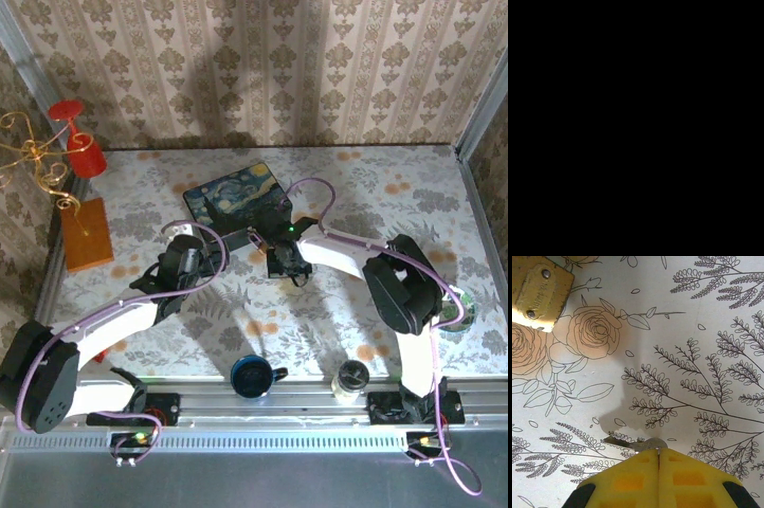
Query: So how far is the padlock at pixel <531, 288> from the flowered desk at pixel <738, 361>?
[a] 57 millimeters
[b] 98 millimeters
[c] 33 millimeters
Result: [b] 98 millimeters
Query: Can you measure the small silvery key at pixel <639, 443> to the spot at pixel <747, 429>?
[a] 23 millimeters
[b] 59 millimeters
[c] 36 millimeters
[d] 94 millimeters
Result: [b] 59 millimeters
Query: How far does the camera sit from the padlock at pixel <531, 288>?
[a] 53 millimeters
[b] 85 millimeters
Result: [b] 85 millimeters
